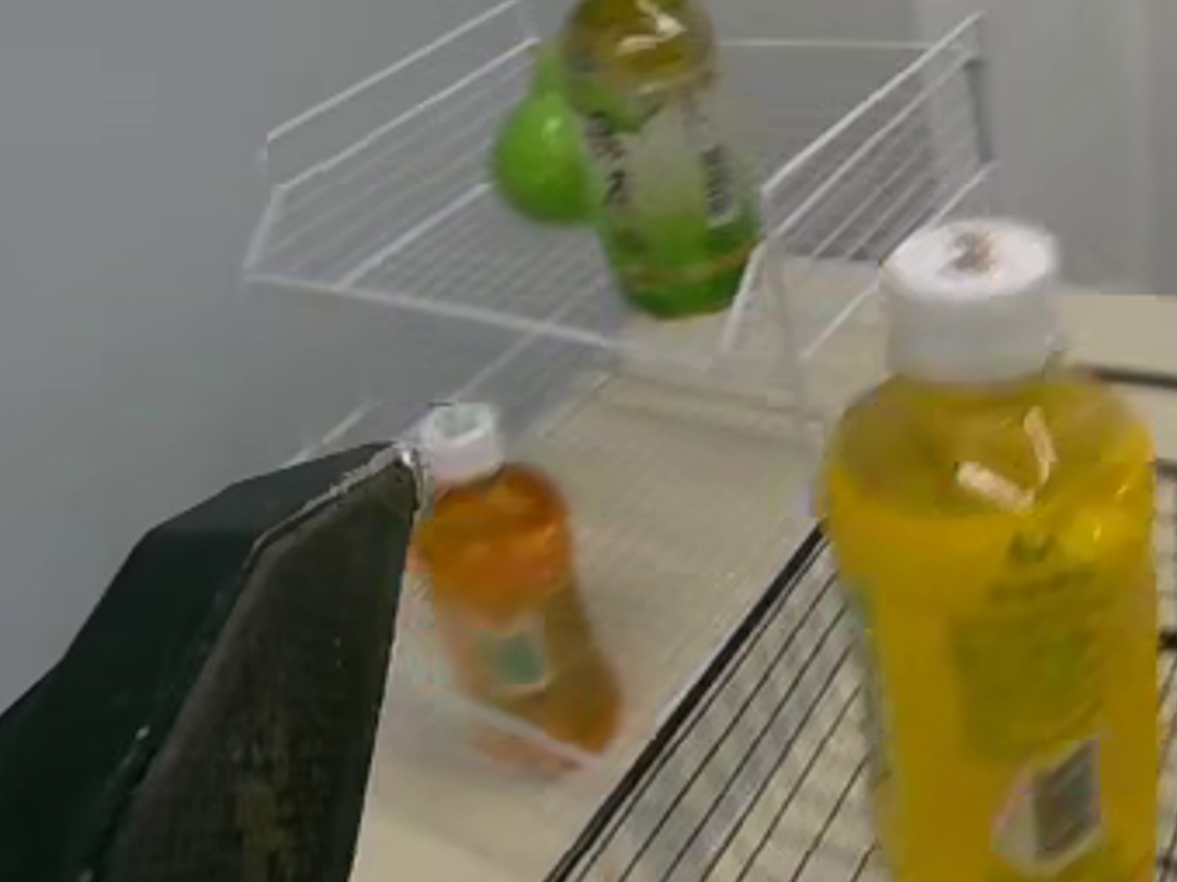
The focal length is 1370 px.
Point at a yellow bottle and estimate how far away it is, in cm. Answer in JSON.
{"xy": [987, 487], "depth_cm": 23.6}
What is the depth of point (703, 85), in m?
0.50
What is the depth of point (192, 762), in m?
0.06
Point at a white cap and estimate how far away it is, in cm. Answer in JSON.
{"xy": [970, 283], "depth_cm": 23.0}
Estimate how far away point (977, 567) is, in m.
0.23
